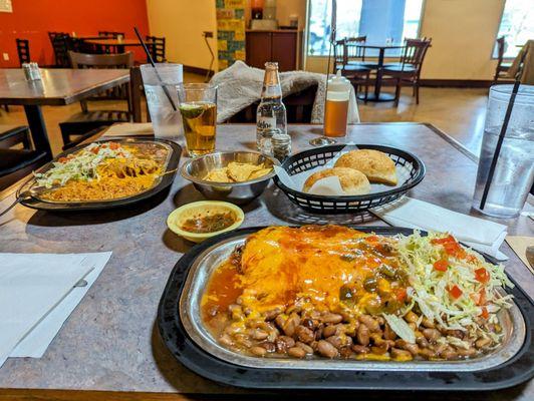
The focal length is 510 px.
> Estimate the real-world distance between the white paper napkin at (446, 223) and the metal serving platter at (105, 204). (in centimeters) A rough figure will do.
approximately 48 centimetres
> How far from the camera would you say the white paper napkin at (446, 223) is, in centimeters? A rough figure will do.
approximately 70 centimetres
> What depth does the camera see the black drinking straw at (502, 131) at, in centimeters? A rough figure will do.
approximately 71 centimetres
> Which one is deeper in the image, the surface at (501, 338) or the black plastic basket?
the black plastic basket
